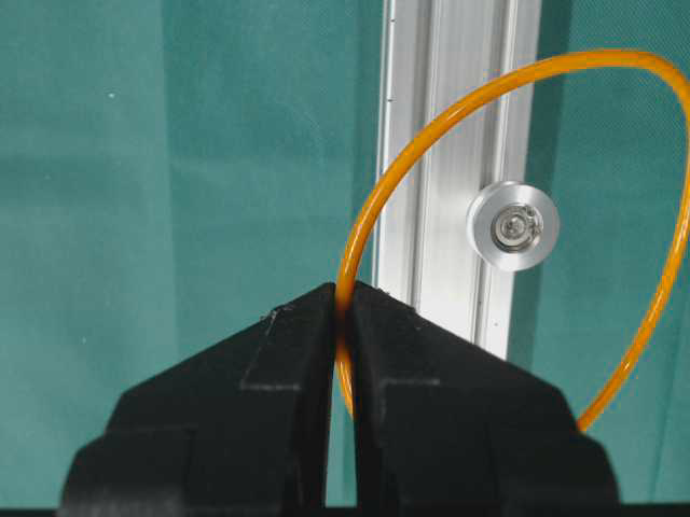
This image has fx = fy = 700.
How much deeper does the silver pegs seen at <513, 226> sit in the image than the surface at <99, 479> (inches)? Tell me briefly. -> 7.9 in, approximately.
